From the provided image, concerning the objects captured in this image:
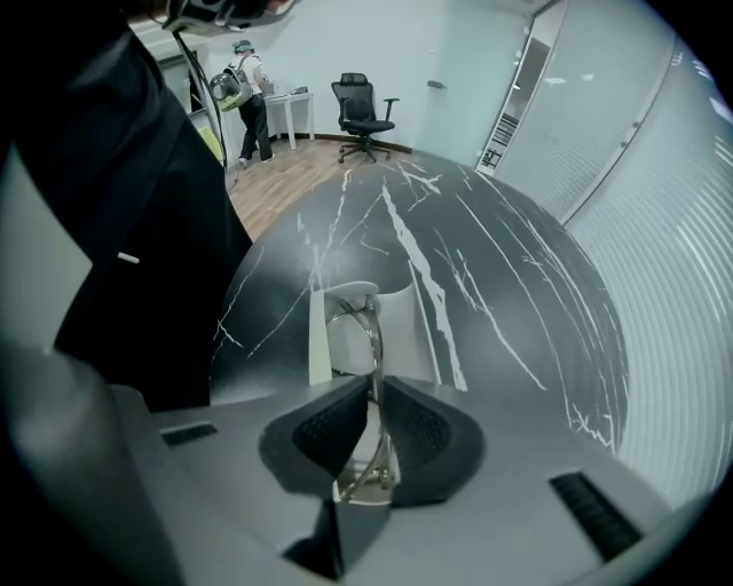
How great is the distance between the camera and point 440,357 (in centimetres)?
14.5

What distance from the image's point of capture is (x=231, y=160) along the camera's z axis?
1.50 m

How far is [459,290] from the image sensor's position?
0.593ft

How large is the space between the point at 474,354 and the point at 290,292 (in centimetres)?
19.2

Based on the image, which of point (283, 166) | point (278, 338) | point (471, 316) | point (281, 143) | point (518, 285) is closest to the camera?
point (278, 338)

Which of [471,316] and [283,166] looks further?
[283,166]

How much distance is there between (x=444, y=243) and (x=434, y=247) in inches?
0.78

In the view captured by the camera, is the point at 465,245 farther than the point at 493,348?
Yes

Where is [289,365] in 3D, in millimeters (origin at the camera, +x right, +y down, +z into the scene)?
(-68, 65, 133)

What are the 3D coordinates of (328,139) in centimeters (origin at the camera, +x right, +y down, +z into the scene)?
(-55.5, -206.5, 189.2)

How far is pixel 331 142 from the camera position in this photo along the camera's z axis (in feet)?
6.14

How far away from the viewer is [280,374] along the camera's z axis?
12.9cm

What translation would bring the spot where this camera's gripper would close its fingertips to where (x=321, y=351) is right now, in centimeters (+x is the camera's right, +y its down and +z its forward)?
(-3.2, -0.2, 2.8)

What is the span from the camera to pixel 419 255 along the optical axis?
7.81 inches

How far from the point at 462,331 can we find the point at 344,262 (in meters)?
0.14

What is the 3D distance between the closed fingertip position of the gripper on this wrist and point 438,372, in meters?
0.08

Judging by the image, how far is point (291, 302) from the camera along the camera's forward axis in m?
0.16

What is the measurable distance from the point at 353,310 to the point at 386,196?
19.6 cm

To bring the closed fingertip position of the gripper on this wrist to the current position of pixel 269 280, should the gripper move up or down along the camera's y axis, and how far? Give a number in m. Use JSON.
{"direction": "up", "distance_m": 0.062}

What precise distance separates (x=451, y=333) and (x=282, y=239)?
0.22m

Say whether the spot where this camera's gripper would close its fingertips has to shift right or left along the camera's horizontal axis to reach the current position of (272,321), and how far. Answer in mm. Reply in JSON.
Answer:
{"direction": "left", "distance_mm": 84}

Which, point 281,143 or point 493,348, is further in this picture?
point 281,143

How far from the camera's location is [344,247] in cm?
19.5

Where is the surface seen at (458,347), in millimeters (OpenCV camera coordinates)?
(86, 55, 150)

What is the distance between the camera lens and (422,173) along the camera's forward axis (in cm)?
31.0

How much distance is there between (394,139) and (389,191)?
7.714 ft

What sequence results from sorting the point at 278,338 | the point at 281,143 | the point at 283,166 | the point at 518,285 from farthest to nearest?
the point at 281,143, the point at 283,166, the point at 518,285, the point at 278,338
